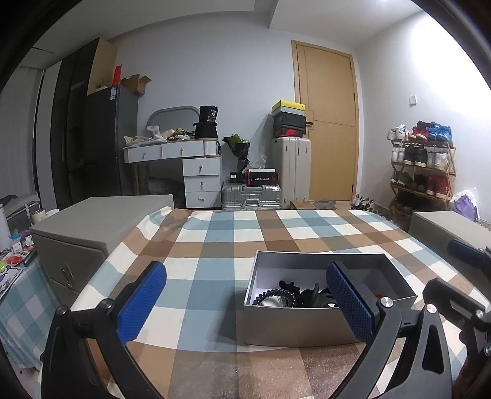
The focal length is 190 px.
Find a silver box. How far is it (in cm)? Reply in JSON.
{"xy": [237, 197], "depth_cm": 147.4}
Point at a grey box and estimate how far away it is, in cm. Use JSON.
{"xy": [290, 327], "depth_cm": 14.4}
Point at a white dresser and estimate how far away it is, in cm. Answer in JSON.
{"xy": [200, 154], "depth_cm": 156.8}
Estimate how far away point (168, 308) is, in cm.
20.4
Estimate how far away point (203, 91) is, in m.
1.79
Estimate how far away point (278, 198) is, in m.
1.49
